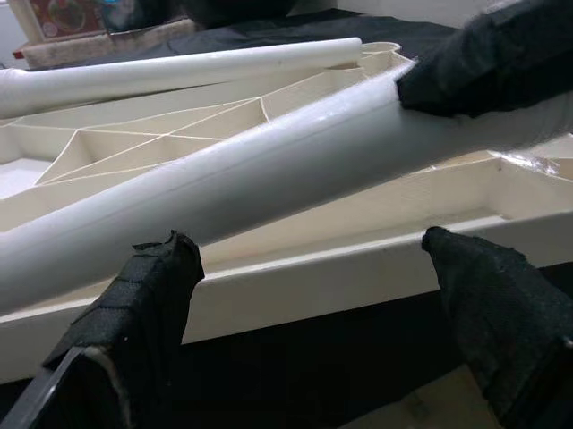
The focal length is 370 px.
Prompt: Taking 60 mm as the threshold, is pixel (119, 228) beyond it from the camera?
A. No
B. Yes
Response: B

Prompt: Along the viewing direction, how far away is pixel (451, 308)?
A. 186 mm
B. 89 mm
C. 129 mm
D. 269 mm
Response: B

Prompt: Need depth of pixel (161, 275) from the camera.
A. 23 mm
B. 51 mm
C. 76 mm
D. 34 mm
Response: C

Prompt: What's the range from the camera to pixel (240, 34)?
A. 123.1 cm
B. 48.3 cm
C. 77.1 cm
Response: C

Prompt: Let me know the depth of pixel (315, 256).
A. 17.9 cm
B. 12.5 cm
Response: B

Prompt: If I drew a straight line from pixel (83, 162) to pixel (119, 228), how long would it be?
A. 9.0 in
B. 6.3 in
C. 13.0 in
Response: A

